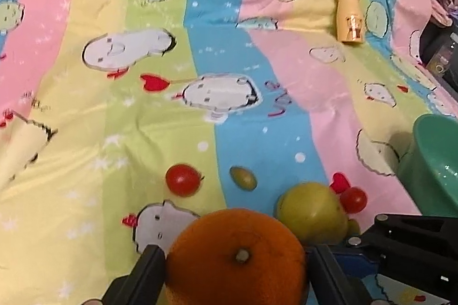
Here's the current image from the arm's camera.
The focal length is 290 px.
Question: If a zoomed-in crop is centered on the bottle at (438, 64) and I want it on the orange at (235, 282) instead, which way do I slide the crop, left or right?
Options: right | left
Answer: left

Question: With two side-by-side cameras at this spot, which would have the bigger pixel offset between views: the orange at (235, 282) or the bottle at (438, 64)?
Options: the bottle | the orange
Answer: the orange

Question: If you had to point to where the bottle at (438, 64) isn't, would you point left or right of centre?
Options: right | left
Answer: left

